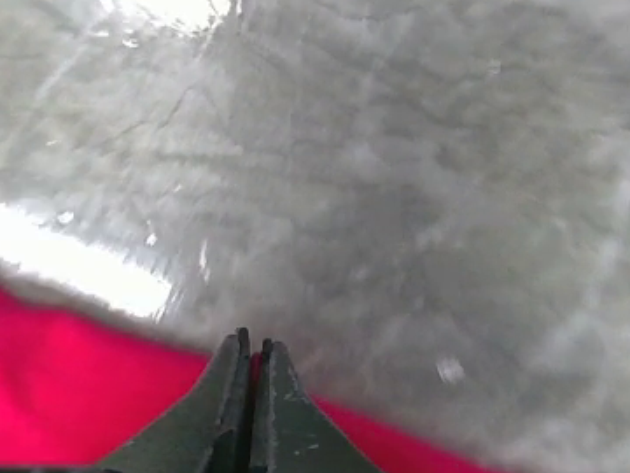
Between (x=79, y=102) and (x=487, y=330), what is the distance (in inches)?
4.52

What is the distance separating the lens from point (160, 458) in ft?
0.264

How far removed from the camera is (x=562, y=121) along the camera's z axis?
166 mm

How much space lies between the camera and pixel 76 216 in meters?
0.163

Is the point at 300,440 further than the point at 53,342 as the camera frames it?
No

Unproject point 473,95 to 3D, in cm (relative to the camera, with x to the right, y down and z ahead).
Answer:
(3.7, -3.3, 16.3)

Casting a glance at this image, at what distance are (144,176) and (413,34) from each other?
0.231 ft

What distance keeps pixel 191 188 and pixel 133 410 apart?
5.6cm

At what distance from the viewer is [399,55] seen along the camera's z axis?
6.27 inches

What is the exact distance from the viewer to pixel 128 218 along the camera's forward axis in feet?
0.538

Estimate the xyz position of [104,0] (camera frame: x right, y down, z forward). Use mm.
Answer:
(-47, -52, 152)

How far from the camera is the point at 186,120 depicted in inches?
6.28

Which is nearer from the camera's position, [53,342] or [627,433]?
[53,342]

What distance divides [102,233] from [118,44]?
0.145 ft

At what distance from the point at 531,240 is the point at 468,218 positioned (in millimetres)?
17

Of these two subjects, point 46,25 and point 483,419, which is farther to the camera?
point 483,419

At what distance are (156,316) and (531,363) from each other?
0.323 ft

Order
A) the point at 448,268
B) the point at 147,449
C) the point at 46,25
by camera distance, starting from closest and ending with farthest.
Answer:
the point at 147,449
the point at 46,25
the point at 448,268

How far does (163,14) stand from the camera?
0.154 metres

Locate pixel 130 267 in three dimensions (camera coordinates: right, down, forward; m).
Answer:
(-0.046, 0.008, 0.167)

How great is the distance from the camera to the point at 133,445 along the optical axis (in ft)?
0.280

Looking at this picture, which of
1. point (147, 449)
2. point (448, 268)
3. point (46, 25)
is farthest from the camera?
point (448, 268)

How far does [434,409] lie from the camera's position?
0.598 feet
